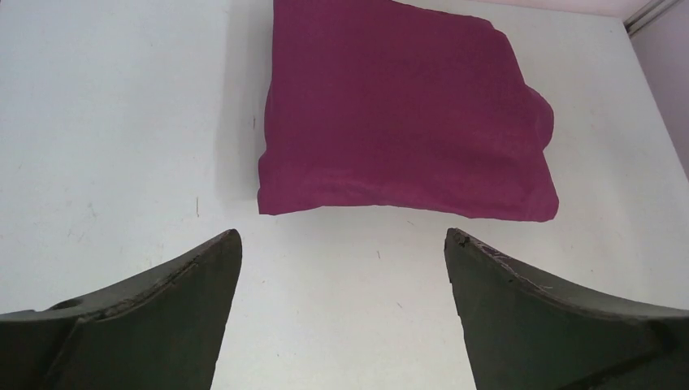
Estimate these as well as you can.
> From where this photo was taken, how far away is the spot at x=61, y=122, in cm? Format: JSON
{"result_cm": 43.0}
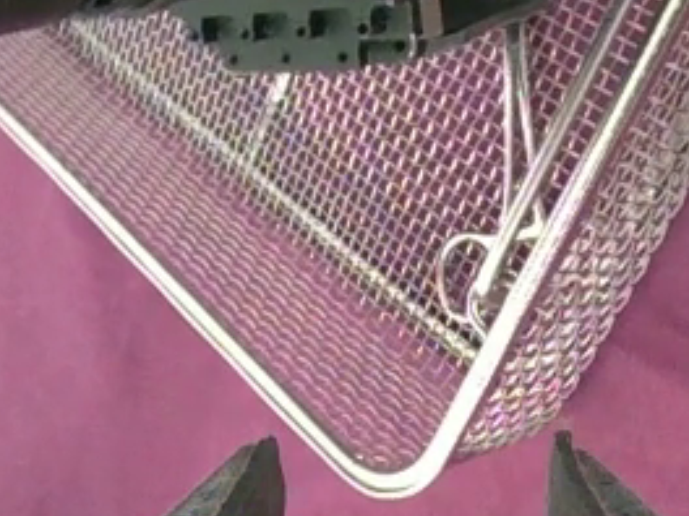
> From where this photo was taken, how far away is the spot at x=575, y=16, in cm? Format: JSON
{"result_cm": 33.5}
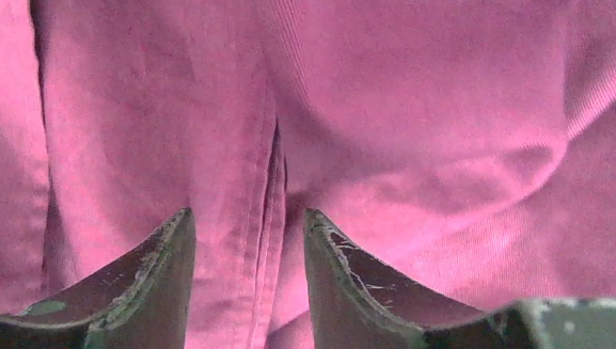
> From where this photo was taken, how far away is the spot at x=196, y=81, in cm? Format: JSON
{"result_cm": 14.2}
